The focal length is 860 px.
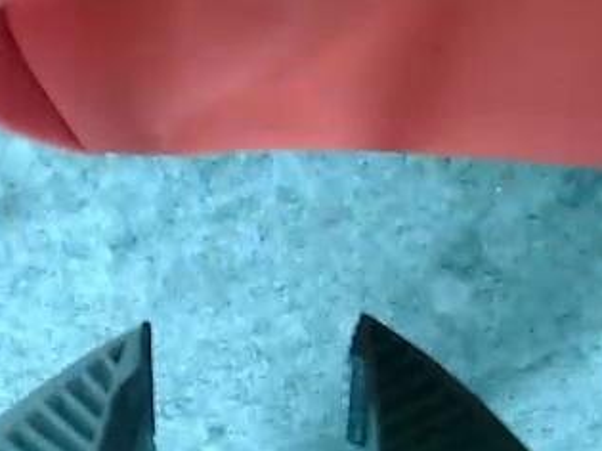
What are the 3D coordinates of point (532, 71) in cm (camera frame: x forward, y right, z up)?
(13.8, 3.6, 2.4)

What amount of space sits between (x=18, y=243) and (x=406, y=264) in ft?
0.251

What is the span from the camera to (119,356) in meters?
0.118

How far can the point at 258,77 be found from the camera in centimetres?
12.6

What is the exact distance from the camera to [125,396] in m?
0.112

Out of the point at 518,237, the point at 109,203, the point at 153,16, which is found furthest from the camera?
the point at 518,237

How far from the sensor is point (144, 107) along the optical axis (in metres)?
0.123

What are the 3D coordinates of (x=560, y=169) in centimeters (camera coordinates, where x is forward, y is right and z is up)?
(16.9, 4.9, 1.1)

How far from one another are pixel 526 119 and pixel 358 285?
51 millimetres

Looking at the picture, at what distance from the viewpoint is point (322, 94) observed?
134 mm

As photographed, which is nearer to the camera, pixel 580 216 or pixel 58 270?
pixel 58 270

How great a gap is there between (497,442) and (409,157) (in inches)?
2.62

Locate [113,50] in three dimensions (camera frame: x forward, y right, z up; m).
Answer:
(0.116, -0.026, 0.024)

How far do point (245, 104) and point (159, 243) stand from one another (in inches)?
1.54

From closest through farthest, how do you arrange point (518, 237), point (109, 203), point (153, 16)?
point (153, 16) < point (109, 203) < point (518, 237)

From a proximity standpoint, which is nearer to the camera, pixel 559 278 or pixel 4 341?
pixel 4 341

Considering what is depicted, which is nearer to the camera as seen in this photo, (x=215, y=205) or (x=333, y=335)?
(x=215, y=205)

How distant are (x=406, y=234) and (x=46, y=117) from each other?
0.255 ft

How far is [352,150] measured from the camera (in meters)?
0.143

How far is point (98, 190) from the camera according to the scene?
0.146 m

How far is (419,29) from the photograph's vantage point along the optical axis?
131mm

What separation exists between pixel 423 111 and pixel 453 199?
1.27 inches

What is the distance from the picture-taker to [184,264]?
0.162 meters
